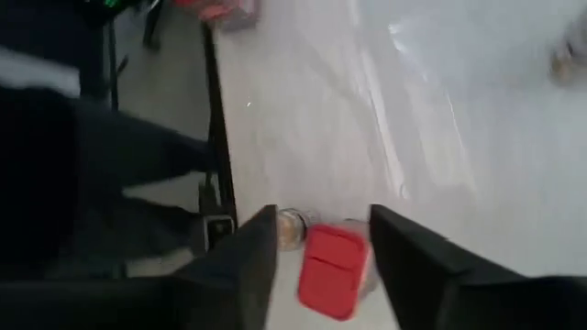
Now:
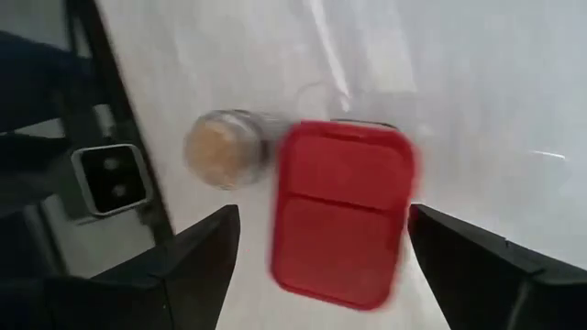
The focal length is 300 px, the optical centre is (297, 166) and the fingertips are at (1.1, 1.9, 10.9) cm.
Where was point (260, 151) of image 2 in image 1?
[302, 232]
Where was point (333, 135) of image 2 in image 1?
[330, 233]
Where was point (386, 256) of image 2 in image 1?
[350, 292]
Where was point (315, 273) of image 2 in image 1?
[320, 297]
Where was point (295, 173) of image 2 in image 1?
[316, 247]
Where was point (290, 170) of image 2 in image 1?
[313, 245]
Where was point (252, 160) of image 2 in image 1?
[298, 237]
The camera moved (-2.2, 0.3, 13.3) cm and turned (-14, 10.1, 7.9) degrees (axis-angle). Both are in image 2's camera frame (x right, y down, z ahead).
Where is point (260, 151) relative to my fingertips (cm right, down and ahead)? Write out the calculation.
In image 1: (302, 232)
Lens distortion: small
With the camera's turn undone = (302, 232) rotated by (14, -10.1, -7.9) degrees = (253, 160)
Shift in y = 160 - 151 = 9 px, too small to triangulate
Estimated depth ~ 14.9 cm
Right of the camera = (x - centre x) * depth / focal length = (260 - 297) * 14.9 / 300 = -1.8 cm
Down from the camera = (y - centre y) * depth / focal length = (151 - 166) * 14.9 / 300 = -0.7 cm
Offset = (right, down, depth) - fingertips = (-1.8, -0.7, 14.9) - (1.1, 1.9, 10.9) = (-2.9, -2.6, 4.0) cm
Between the fingers? no
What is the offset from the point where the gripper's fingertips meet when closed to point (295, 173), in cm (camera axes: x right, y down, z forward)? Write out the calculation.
In image 1: (316, 247)
Lens distortion: small
With the camera's turn undone = (316, 247) rotated by (14, -10.1, -7.9) degrees = (269, 172)
Shift in x = 269 - 295 = -26 px
Pixels from centre = 269 - 297 = -28 px
Depth = (focal length * move right - pixels from centre * move ahead) / shift = (300 * (-2.2) - (-28) * 13.3) / (-26) = (-660 - (-372.4)) / (-26) = -287.6 / (-26) = 11.1 cm
Right of the camera = (x - centre x) * depth / focal length = (295 - 297) * 11.1 / 300 = -0.1 cm
Down from the camera = (y - centre y) * depth / focal length = (173 - 166) * 11.1 / 300 = 0.3 cm
Offset = (right, down, depth) - fingertips = (-0.1, 0.3, 11.1) - (1.1, 1.9, 10.9) = (-1.2, -1.6, 0.2) cm
Between the fingers? maybe
